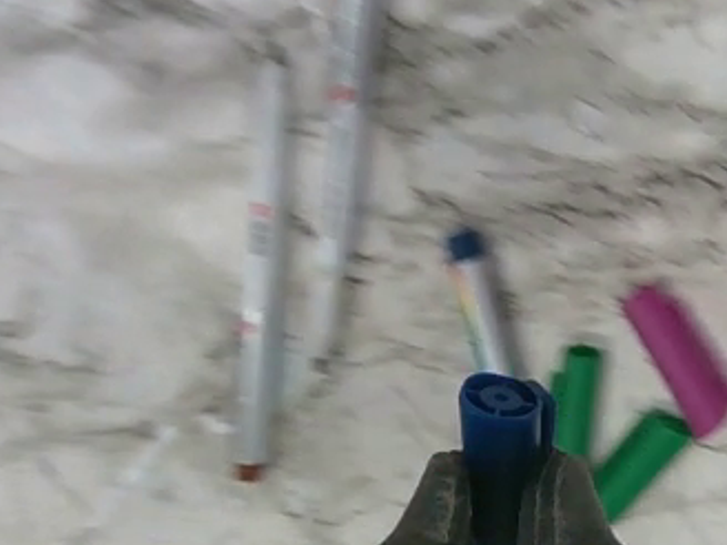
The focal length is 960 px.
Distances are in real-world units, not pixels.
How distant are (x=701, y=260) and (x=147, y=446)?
0.20 m

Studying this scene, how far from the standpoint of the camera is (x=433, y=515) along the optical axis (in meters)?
0.11

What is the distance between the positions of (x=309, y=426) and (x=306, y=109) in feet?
0.32

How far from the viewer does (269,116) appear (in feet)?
0.93

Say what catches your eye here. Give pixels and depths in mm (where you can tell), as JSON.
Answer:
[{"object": "blue cap", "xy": [502, 437], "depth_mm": 131}, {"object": "green caps", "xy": [575, 397]}, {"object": "magenta cap", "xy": [681, 360], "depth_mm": 234}, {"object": "loose pens", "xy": [260, 260], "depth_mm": 290}]

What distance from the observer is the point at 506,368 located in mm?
260

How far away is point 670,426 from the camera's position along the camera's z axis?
240mm

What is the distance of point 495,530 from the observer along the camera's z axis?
0.12 m

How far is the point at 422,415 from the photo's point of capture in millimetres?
286

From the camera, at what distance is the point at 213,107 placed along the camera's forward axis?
29.5 centimetres

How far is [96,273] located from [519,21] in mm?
163

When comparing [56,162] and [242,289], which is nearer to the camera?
[242,289]

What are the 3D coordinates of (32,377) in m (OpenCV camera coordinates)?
(-0.111, 0.037, 0.356)

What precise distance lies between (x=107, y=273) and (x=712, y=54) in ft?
0.66

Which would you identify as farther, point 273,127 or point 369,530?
point 369,530

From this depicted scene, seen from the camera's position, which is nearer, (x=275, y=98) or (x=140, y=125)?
(x=275, y=98)

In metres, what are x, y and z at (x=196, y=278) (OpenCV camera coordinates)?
(-0.050, 0.002, 0.313)

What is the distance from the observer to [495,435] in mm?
131
